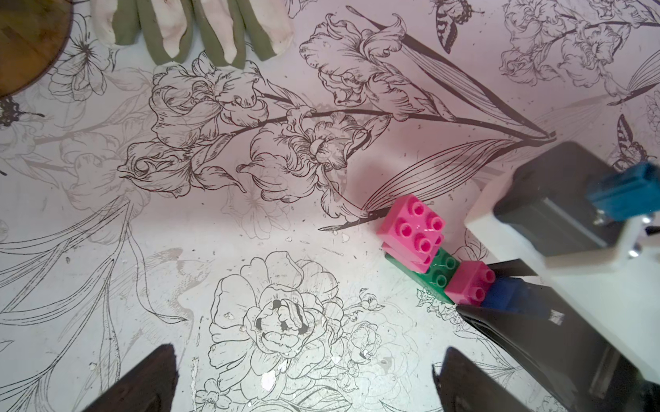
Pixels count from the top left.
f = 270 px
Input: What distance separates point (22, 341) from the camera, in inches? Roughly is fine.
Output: 6
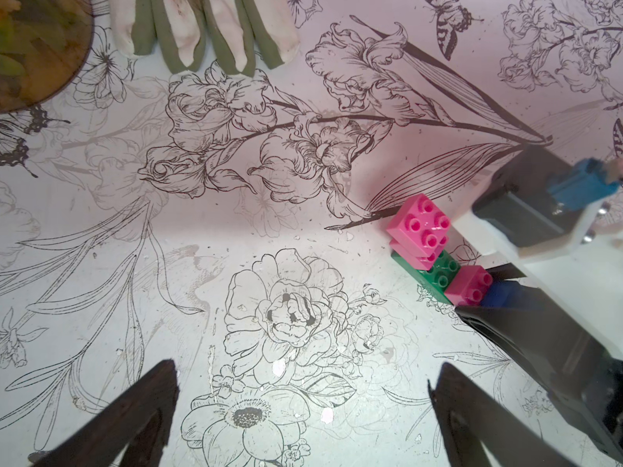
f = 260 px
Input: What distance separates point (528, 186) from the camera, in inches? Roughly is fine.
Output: 5
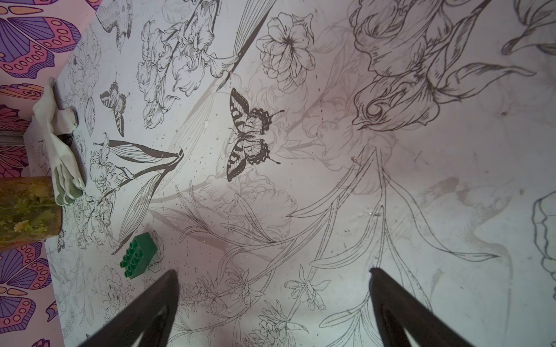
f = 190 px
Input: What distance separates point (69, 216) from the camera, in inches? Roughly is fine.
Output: 18
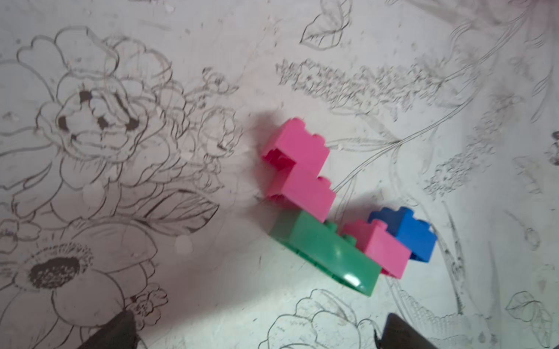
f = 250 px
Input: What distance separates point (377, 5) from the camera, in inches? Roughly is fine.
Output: 9
